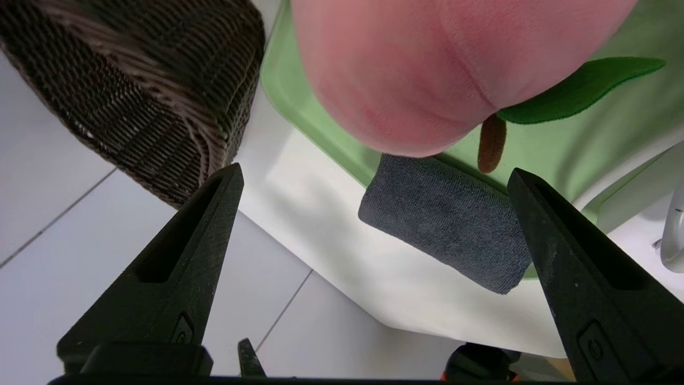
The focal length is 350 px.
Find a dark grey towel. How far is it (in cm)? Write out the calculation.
Pixel: (435, 207)
Edges: (431, 255), (473, 177)
Apparent size = √((473 - 431)² + (255 - 177)²) = 89 px
True size ≈ 6.2 cm
Depth = focal length × true size / apparent size = 350 × 6.2 / 89 = 24.4 cm
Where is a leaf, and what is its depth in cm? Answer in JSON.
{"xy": [570, 97], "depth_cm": 11.6}
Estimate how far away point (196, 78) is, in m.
0.19
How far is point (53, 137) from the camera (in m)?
0.41
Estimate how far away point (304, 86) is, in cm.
27.1
